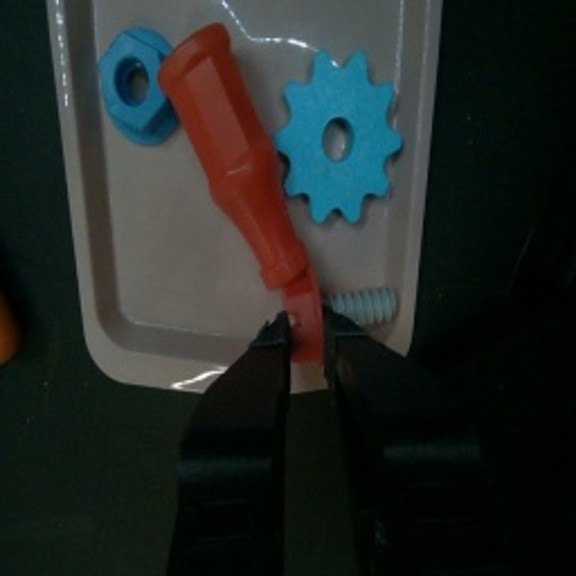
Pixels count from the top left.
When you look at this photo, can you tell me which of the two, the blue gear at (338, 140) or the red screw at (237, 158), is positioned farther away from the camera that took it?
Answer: blue gear
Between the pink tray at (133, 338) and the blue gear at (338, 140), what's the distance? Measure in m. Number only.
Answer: 0.114
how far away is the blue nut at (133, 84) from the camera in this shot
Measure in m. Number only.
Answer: 0.144
